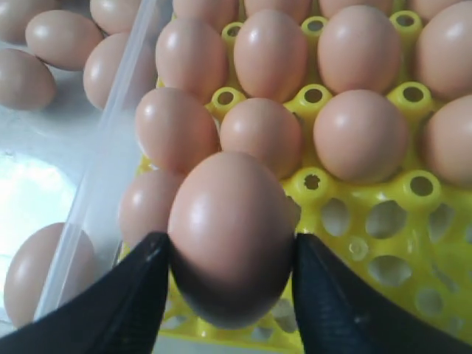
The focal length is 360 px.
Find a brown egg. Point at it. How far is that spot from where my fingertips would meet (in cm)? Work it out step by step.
Where the fingertips would meet: pixel (233, 258), depth ≈ 12.0 cm
Brown egg: pixel (359, 44), depth ≈ 17.4 cm
Forward = object depth - fingertip depth = 17.4 - 12.0 = 5.4 cm
Right of the fingertips ≈ 6.0 cm
Down from the fingertips ≈ -8.8 cm
Total distance = sqrt(forward^2 + right^2 + down^2) = sqrt(5.4^2 + 6.0^2 + (-8.8)^2) = 11.9 cm
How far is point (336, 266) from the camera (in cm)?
9.4
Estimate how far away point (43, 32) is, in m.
0.254
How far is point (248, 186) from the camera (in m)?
0.105
